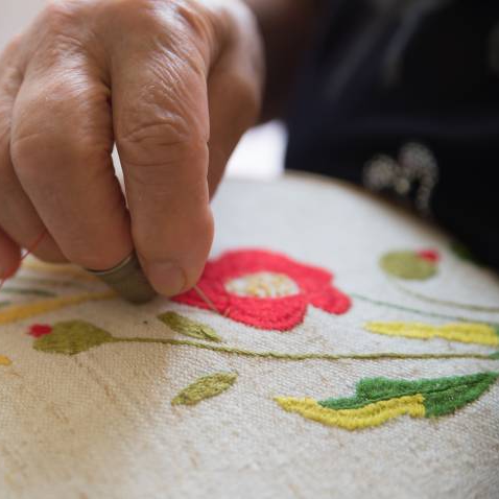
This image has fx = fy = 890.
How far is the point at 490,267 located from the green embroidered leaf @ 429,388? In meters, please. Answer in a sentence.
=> The vector from the point at 490,267 to the green embroidered leaf @ 429,388 has a length of 0.06m.
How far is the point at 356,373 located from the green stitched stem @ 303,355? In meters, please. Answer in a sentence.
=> The vector from the point at 356,373 to the green stitched stem @ 303,355 has a length of 0.01m.
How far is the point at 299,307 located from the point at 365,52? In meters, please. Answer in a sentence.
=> The vector from the point at 299,307 to the point at 365,52 has a length of 0.11m.
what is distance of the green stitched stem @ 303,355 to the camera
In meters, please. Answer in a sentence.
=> The green stitched stem @ 303,355 sits 0.19m from the camera.
